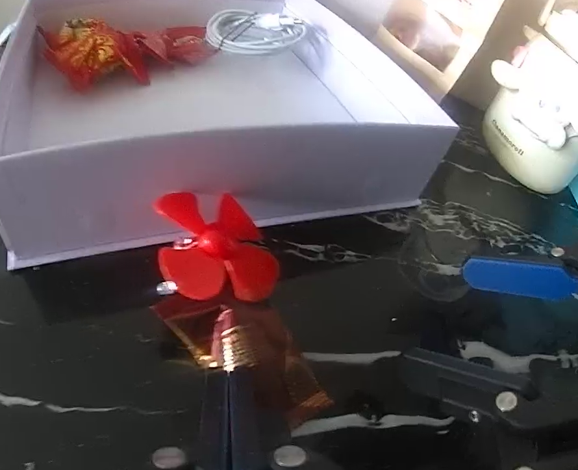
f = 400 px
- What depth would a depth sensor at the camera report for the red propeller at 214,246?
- Approx. 14.0 cm.
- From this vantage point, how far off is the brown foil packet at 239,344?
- Approx. 13.8 cm.
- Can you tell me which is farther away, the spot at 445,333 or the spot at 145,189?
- The spot at 445,333.
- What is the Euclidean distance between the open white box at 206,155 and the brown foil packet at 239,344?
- Approx. 7.1 cm.
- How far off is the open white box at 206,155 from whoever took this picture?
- Approx. 14.5 cm.
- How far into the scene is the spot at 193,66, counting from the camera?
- Approx. 27.2 cm.
